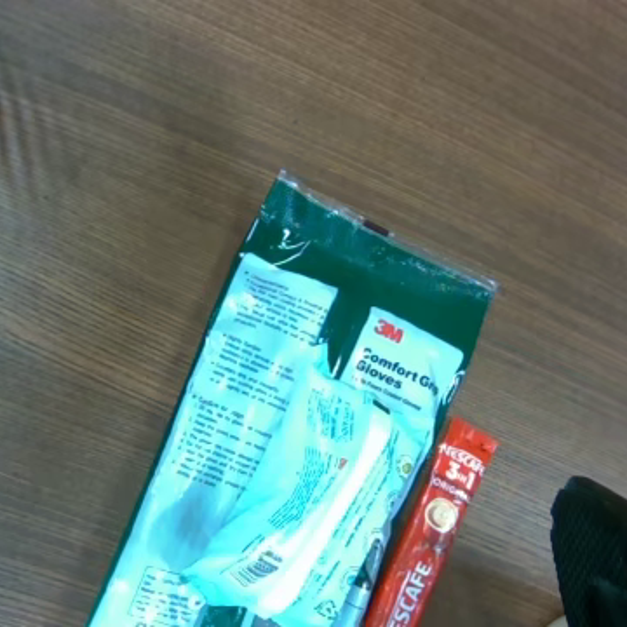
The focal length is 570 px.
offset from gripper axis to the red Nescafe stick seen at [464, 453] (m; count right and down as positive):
[0.11, 0.13]
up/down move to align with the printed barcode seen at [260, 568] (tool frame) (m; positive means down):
0.13
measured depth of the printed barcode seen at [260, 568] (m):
0.24
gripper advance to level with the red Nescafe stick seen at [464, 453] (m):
0.17
